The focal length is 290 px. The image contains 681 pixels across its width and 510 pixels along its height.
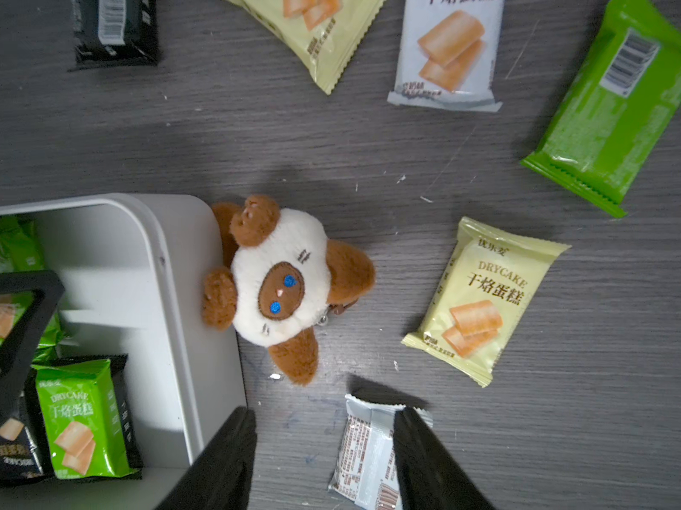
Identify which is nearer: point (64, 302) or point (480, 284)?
point (480, 284)

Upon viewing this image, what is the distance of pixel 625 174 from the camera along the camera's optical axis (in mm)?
143

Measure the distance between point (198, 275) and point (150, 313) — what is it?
7.4 centimetres

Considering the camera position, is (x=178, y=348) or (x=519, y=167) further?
(x=519, y=167)

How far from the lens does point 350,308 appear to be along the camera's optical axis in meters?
0.182

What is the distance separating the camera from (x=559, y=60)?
0.148 meters

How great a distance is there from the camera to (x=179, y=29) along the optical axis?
0.542ft

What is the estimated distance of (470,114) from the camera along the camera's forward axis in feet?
0.513

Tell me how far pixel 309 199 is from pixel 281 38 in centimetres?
8.0

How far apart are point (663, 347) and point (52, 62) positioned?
1.307ft

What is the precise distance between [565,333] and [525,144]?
0.343ft

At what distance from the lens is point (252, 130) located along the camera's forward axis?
0.170 metres

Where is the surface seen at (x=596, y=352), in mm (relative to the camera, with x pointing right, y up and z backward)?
(148, -53, -170)

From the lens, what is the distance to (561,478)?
0.185 meters

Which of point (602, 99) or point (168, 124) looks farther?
point (168, 124)

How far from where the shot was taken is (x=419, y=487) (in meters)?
0.063

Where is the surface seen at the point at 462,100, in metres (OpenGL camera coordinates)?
(0.059, 0.071, -0.142)

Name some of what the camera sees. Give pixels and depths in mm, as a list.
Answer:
- black packet (17, 445): 182 mm
- shallow white plastic storage box (196, 283): 149 mm
- table (598, 398): 174 mm
- grey worktop (377, 145): 164 mm
- cream-yellow packet (487, 300): 158 mm
- brown-and-white plush toy (285, 273): 145 mm
